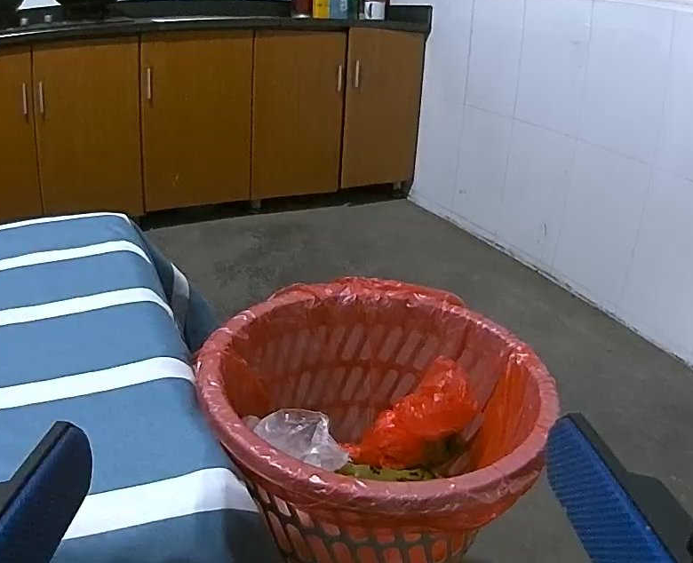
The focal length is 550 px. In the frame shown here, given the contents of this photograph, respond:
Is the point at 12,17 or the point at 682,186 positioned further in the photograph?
the point at 12,17

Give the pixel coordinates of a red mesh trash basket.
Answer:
(375,543)

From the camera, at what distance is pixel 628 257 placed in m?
1.49

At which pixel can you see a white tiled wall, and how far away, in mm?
(677,187), 1298 mm

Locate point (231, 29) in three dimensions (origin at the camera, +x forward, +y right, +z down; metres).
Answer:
(1.776, -0.402, -0.894)

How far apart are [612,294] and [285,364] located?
54.02 inches

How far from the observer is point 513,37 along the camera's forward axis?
1.74m

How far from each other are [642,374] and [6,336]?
141.3cm

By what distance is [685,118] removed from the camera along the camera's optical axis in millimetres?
1231

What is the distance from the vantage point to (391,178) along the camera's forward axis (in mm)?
2363

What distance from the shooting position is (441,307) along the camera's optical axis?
21.08 inches

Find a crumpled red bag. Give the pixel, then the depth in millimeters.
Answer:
(424, 414), 485 millimeters

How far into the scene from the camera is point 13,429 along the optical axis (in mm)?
320

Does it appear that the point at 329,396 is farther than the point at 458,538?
Yes

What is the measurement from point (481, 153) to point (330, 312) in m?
1.63

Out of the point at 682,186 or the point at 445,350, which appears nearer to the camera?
the point at 445,350

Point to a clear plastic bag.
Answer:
(295,433)

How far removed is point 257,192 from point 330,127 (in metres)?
0.39

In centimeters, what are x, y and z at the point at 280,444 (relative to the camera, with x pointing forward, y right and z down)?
(39.9, -4.9, 12.3)

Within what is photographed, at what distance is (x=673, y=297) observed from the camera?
1.36 metres

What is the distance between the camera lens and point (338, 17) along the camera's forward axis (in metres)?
2.17
